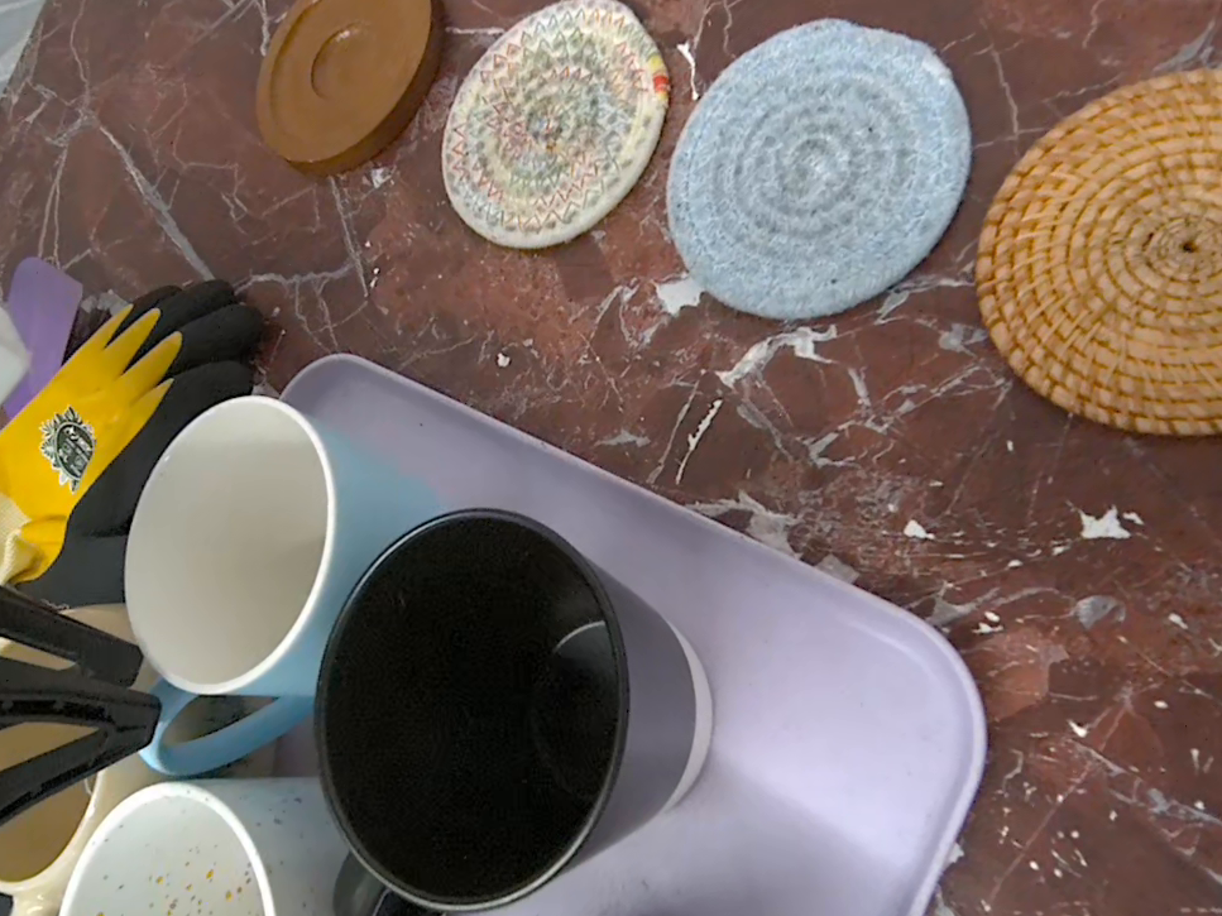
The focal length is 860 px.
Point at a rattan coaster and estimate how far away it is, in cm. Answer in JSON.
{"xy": [1203, 239], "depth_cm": 24.7}
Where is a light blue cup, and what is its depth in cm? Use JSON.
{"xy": [268, 508], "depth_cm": 28.3}
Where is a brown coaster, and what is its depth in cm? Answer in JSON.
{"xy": [353, 61], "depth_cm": 42.5}
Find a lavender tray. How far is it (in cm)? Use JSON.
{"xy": [790, 861], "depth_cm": 26.1}
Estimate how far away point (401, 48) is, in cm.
40.9
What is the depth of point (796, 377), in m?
0.298
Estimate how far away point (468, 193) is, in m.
0.373
